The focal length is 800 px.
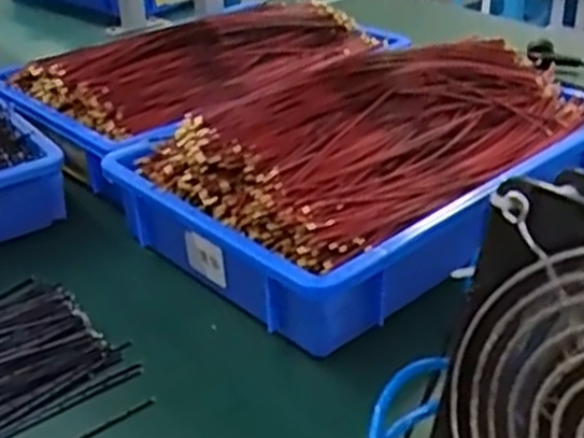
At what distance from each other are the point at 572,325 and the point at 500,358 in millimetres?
27

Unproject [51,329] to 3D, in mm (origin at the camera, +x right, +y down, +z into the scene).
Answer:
(-178, 82, 594)

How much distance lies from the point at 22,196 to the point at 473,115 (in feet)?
1.352

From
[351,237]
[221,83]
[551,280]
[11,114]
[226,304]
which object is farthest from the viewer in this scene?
[221,83]

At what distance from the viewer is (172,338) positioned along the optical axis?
62.3 cm

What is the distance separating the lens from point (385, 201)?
2.057 feet

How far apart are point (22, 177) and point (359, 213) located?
309mm

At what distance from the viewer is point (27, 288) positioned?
0.677 m

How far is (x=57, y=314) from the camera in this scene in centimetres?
60.0

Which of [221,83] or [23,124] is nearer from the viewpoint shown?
[23,124]

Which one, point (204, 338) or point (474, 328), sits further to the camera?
point (204, 338)

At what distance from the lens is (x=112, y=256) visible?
2.358 ft

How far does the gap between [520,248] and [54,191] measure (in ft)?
1.937

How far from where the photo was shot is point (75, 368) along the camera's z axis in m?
0.584

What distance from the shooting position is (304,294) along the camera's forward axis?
0.558 m

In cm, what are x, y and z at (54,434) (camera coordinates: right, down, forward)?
(-15.8, 14.3, 53.5)

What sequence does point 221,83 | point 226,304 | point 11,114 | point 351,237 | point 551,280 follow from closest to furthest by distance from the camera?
point 551,280, point 351,237, point 226,304, point 11,114, point 221,83

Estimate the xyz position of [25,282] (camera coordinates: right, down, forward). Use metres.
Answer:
(-0.227, 0.054, 0.685)

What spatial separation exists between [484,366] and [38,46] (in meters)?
1.195

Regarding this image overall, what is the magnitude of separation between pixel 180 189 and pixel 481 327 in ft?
1.522

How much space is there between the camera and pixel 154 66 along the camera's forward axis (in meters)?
0.868

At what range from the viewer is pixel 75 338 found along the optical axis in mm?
599

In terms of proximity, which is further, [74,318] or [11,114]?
[11,114]
